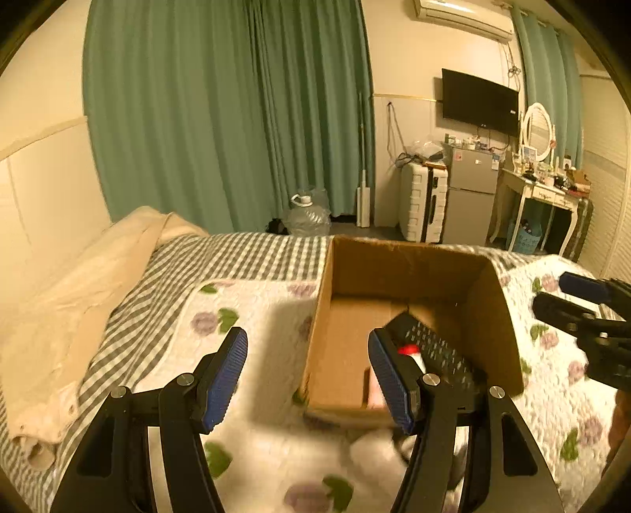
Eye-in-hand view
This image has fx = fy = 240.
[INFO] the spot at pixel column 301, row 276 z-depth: 0.407 meters
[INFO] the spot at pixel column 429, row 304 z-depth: 0.335 meters
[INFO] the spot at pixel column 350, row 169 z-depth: 1.968 meters
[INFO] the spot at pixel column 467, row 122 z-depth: 1.335 meters
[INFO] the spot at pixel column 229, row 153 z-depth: 1.404 meters
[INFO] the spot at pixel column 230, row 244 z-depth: 0.513 meters
